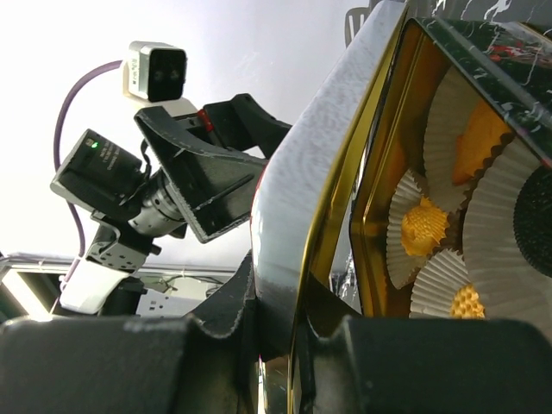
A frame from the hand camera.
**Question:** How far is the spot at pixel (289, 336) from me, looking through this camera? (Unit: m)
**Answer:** 0.088 m

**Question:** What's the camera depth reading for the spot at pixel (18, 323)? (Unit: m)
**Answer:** 0.033 m

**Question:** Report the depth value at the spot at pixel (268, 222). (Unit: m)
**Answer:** 0.082 m

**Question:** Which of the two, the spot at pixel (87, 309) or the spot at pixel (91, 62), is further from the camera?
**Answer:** the spot at pixel (91, 62)

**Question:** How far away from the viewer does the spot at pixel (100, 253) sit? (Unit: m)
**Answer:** 0.363 m

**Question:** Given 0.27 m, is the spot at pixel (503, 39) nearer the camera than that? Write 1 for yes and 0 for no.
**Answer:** 1

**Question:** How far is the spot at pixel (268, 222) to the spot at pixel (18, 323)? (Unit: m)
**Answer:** 0.055 m

